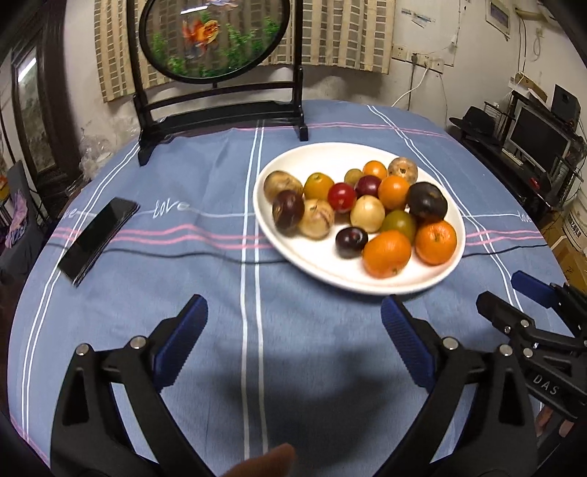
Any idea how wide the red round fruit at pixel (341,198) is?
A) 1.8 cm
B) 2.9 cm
B
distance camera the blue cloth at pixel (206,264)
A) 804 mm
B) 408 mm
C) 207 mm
C
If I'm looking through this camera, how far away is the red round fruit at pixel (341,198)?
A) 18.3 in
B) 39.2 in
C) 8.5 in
C
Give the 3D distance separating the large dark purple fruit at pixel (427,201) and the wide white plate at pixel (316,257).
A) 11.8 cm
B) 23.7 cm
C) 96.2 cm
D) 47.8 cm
A
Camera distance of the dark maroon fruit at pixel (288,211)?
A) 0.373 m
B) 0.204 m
B
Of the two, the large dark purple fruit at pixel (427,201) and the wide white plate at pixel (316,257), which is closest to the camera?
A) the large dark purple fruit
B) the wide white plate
A
